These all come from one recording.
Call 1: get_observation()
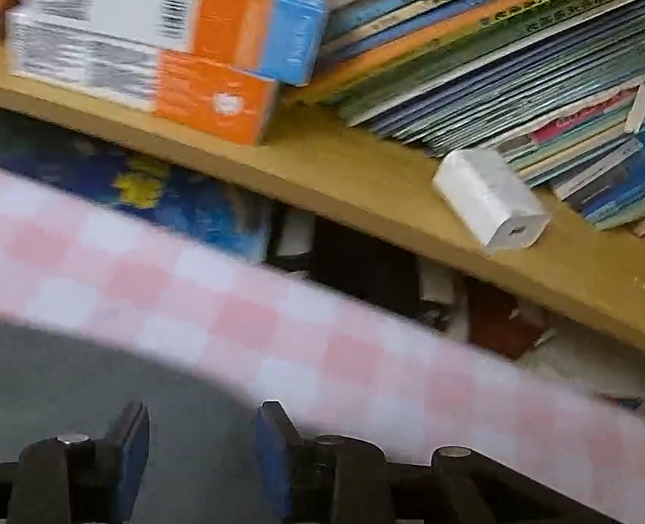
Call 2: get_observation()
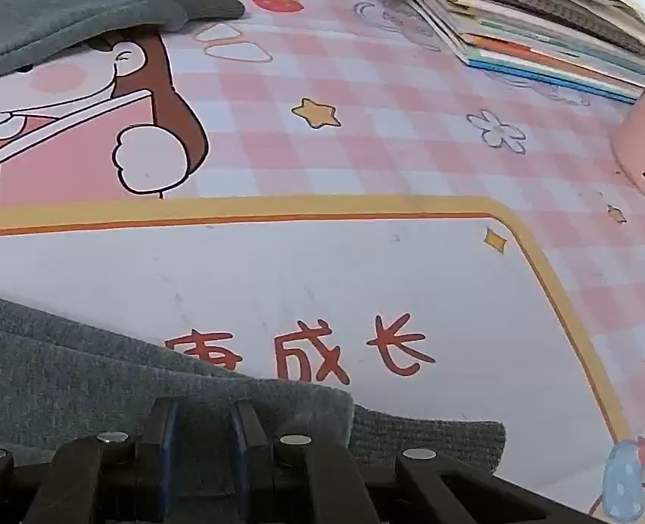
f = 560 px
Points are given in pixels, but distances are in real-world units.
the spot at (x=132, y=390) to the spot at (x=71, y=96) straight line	174mm
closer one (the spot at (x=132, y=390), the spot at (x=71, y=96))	the spot at (x=132, y=390)
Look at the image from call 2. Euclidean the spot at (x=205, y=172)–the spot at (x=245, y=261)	50mm
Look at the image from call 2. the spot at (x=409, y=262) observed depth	240mm
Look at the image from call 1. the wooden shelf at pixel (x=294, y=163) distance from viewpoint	280mm
